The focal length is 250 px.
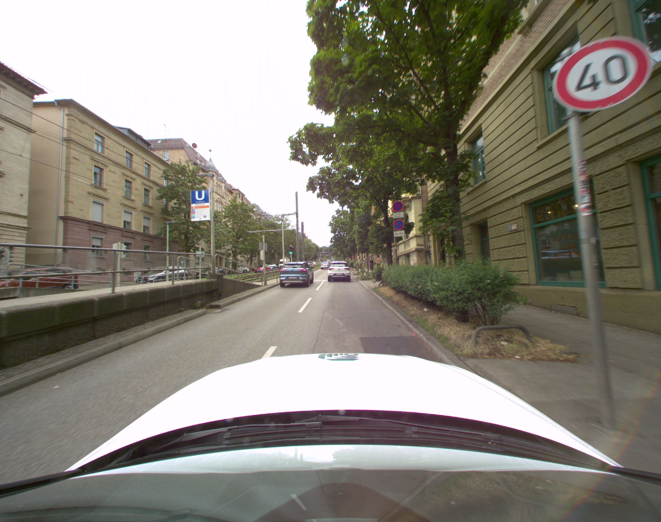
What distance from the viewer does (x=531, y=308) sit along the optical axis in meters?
6.41

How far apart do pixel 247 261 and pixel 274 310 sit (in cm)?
4718

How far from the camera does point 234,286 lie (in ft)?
34.9

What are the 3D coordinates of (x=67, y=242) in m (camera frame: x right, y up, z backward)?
(-23.03, 1.47, -21.31)

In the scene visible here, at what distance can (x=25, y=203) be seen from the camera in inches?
729

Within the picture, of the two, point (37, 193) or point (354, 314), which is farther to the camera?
point (37, 193)

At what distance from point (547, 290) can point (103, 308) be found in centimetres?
984

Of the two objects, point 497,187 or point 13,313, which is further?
point 497,187

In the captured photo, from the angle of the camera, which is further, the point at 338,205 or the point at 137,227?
the point at 137,227

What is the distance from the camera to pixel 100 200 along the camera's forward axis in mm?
24348

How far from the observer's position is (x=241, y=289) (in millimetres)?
11347

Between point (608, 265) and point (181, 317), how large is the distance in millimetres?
9574

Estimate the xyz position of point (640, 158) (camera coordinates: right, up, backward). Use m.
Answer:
(5.44, 1.77, -4.40)

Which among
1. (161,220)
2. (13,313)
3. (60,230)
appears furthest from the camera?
(161,220)

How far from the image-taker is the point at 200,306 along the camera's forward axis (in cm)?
794

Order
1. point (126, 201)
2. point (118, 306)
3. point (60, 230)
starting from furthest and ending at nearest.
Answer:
point (126, 201), point (60, 230), point (118, 306)

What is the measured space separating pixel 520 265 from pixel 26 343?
414 inches

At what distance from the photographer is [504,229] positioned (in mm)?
7801

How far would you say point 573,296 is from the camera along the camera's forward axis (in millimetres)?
5552

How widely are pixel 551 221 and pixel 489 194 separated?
2.64 metres

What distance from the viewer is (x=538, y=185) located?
647 cm

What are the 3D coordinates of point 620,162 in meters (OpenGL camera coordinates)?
(5.30, 1.78, -4.60)

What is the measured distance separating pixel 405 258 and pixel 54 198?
30478mm
